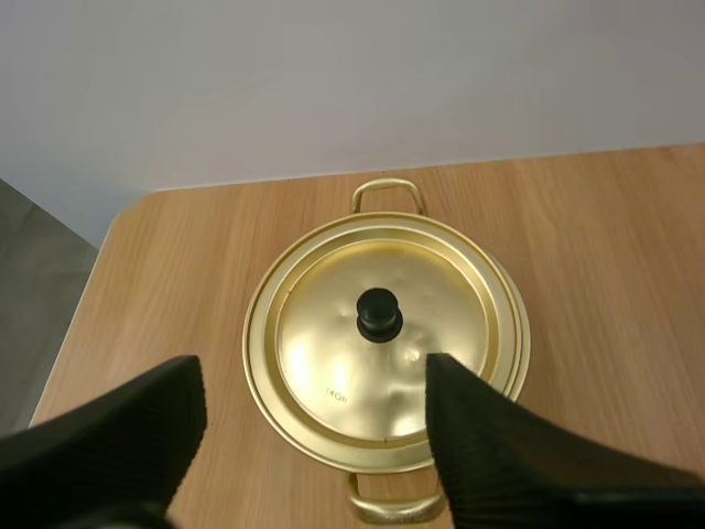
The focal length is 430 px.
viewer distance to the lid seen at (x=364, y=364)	24.9 centimeters.
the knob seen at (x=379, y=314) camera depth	24.3 centimeters.
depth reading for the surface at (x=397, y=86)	34.2 centimeters.
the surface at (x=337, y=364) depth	25.1 centimeters.
